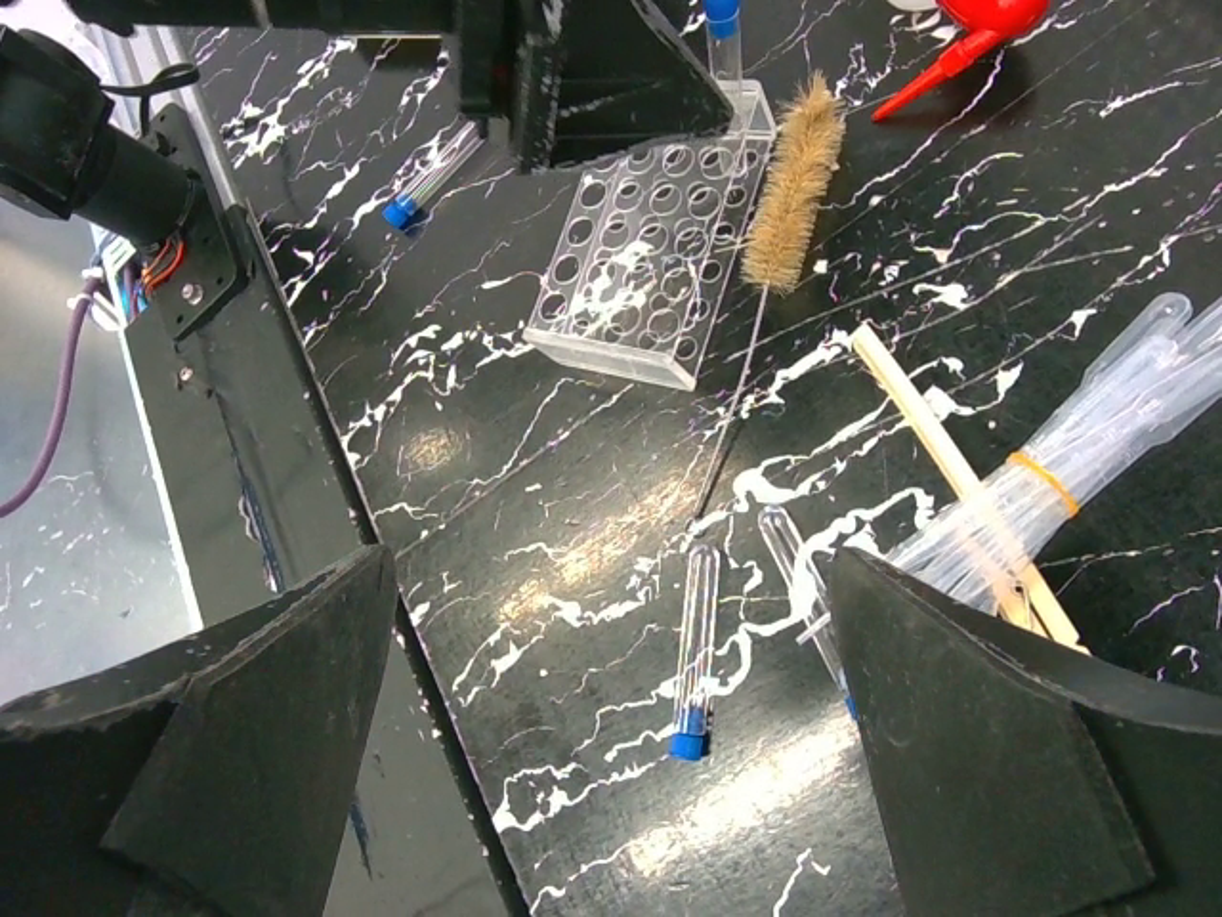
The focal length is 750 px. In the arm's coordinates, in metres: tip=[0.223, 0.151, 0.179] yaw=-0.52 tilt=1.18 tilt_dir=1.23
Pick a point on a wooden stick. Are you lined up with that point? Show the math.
Wooden stick: pixel (969, 482)
Going straight down, the gripper lands at: (779, 621)
Gap right in the picture: about 0.075 m
Gap up in the picture: about 0.045 m
Picture right, in the arm's axes = (cos(yaw), sin(yaw)) = (cos(-0.52), sin(-0.52)) = (0.868, -0.497)
Picture up, in the arm's axes = (-sin(yaw), cos(yaw)) = (0.497, 0.868)
Move = gap right * picture right + gap up * picture up = 0.075 * (0.868, -0.497) + 0.045 * (0.497, 0.868) = (0.087, 0.002) m
Goal = tip + move = (0.223, 0.151) + (0.087, 0.002) = (0.310, 0.153) m
Length of the move = sqrt(0.087^2 + 0.002^2) = 0.087 m
Lined up (within 0.02 m)? 0.087 >= 0.02, so no
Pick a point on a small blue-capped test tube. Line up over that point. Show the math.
Small blue-capped test tube: pixel (694, 692)
Going straight down, the gripper lands at: (779, 621)
Gap right in the picture: about -0.037 m
Gap up in the picture: about -0.028 m
Picture right, in the arm's axes = (cos(yaw), sin(yaw)) = (cos(-0.52), sin(-0.52)) = (0.868, -0.497)
Picture up, in the arm's axes = (-sin(yaw), cos(yaw)) = (0.497, 0.868)
Move = gap right * picture right + gap up * picture up = -0.037 * (0.868, -0.497) + (-0.028) * (0.497, 0.868) = (-0.046, -0.006) m
Goal = tip + move = (0.223, 0.151) + (-0.046, -0.006) = (0.177, 0.145) m
Length of the move = sqrt((-0.046)^2 + (-0.006)^2) = 0.046 m
Lined up before the move (within 0.02 m)? 0.046 >= 0.02, so no
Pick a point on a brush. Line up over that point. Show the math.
Brush: pixel (812, 125)
Going straight down, the gripper lands at: (779, 621)
Gap right in the picture: about 0.032 m
Gap up in the picture: about 0.207 m
Picture right, in the arm's axes = (cos(yaw), sin(yaw)) = (cos(-0.52), sin(-0.52)) = (0.868, -0.497)
Picture up, in the arm's axes = (-sin(yaw), cos(yaw)) = (0.497, 0.868)
Move = gap right * picture right + gap up * picture up = 0.032 * (0.868, -0.497) + 0.207 * (0.497, 0.868) = (0.131, 0.164) m
Goal = tip + move = (0.223, 0.151) + (0.131, 0.164) = (0.354, 0.315) m
Length of the move = sqrt(0.131^2 + 0.164^2) = 0.210 m
Lined up before the move (within 0.02 m)? 0.210 >= 0.02, so no
